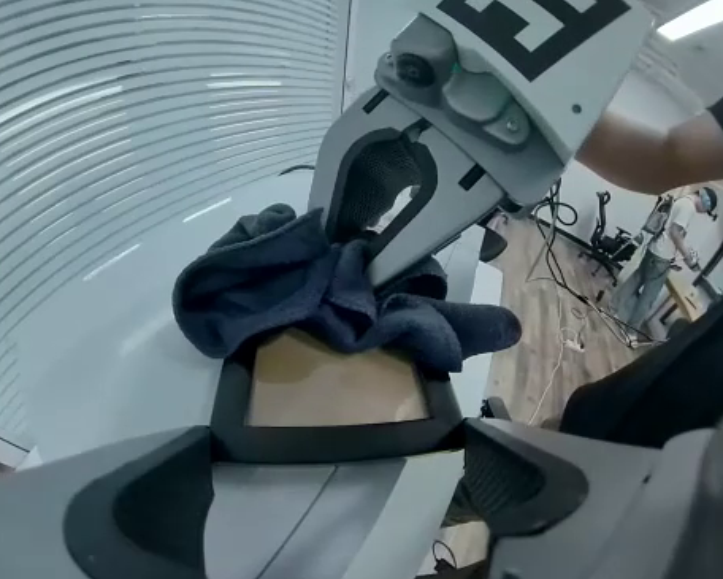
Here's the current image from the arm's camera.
The point at (225, 308) or the point at (286, 448), which one's closer?

the point at (286, 448)

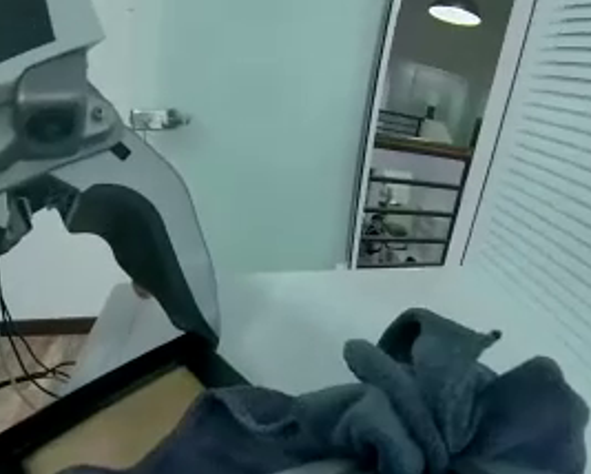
The point at (350, 295) or the point at (191, 331), which one's closer?

the point at (191, 331)

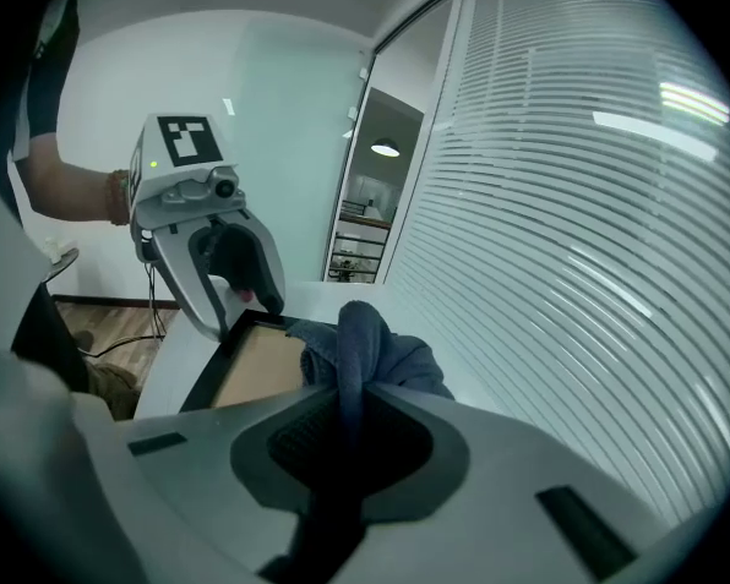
The brown panel located at (255, 365) or the point at (447, 256), which one's closer?

the brown panel located at (255, 365)

